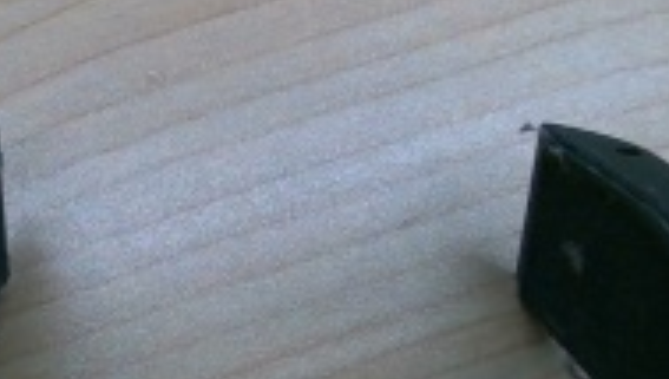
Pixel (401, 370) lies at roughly 11 cm from the camera.
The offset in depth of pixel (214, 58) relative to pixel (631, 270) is 4 cm.
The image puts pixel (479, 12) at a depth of 14 cm.
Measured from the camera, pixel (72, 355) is 10 cm away.
